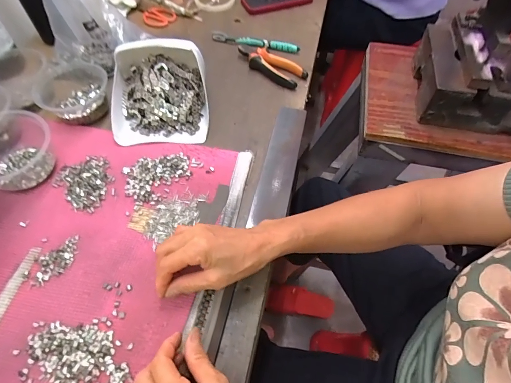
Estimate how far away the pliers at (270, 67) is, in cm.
60.5
